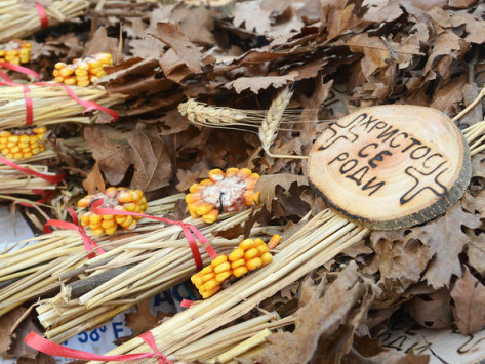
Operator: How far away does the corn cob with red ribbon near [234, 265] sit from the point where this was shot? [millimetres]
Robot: roughly 455 millimetres
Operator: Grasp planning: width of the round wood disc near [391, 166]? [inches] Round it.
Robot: roughly 3 inches
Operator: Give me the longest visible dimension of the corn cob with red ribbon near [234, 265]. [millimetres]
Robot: roughly 54 millimetres
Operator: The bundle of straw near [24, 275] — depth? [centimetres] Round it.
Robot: roughly 51 centimetres
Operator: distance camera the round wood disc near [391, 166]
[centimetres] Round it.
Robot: roughly 45 centimetres
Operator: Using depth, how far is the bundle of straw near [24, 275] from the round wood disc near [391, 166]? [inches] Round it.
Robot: roughly 9 inches
